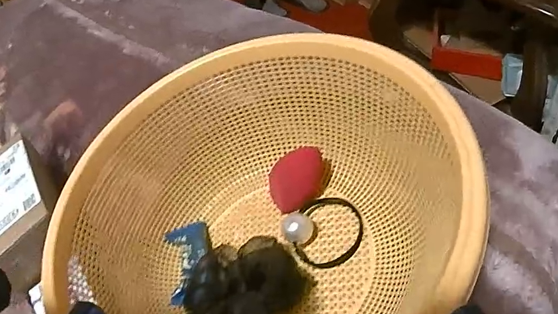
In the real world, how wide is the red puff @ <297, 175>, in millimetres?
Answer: Just about 52 mm.
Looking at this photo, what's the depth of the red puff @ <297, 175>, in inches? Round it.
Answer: Depth: 12 in.
